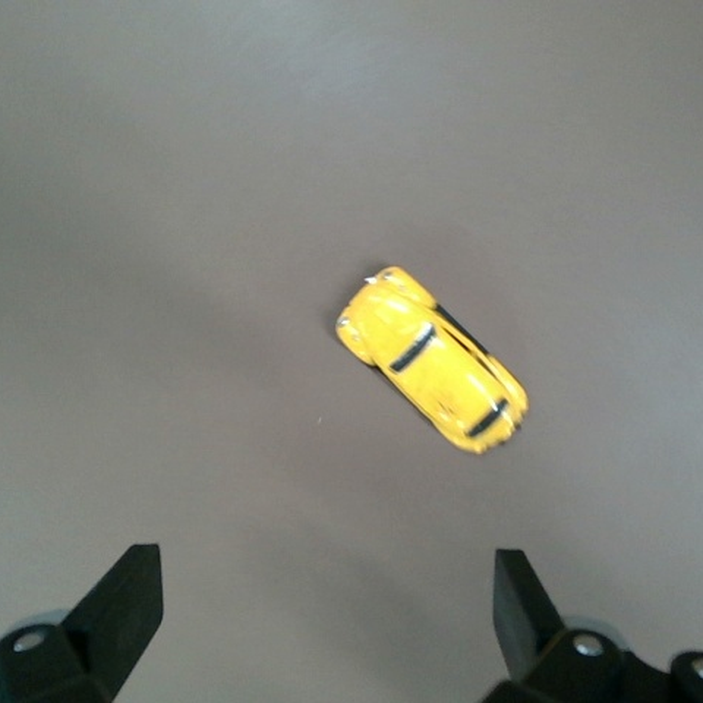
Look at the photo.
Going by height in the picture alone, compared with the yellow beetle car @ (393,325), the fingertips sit lower.
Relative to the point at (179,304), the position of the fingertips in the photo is lower.
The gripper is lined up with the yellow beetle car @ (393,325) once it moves 23 mm to the right and 60 mm up.
